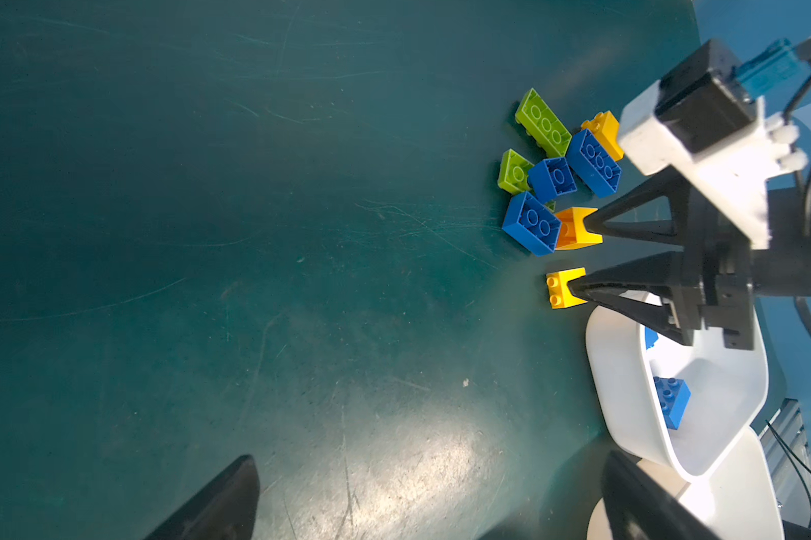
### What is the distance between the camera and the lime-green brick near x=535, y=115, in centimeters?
Its depth is about 32.9 centimeters.

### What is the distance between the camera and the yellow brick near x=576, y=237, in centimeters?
Its depth is about 30.4 centimeters.

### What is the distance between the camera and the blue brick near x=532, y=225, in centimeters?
Its depth is about 29.2 centimeters.

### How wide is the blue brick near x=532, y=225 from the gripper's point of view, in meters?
Maybe 0.054 meters.

